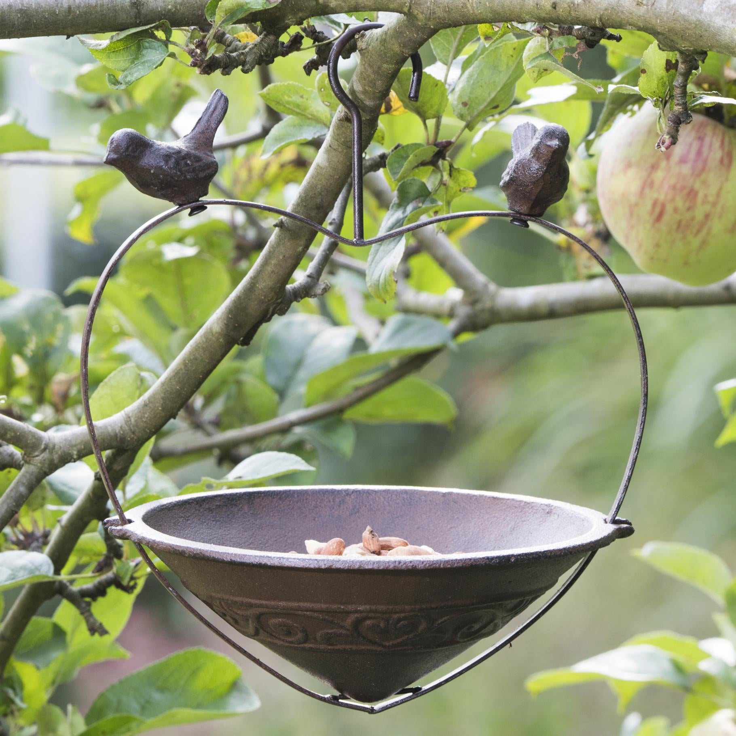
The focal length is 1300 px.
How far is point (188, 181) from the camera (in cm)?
54.4
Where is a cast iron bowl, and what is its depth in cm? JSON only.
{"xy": [367, 593], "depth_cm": 49.9}
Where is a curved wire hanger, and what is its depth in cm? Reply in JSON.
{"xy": [358, 239], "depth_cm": 53.9}
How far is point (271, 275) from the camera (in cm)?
61.8
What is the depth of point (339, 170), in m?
0.60
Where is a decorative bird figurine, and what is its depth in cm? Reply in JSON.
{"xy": [171, 159], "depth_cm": 53.8}
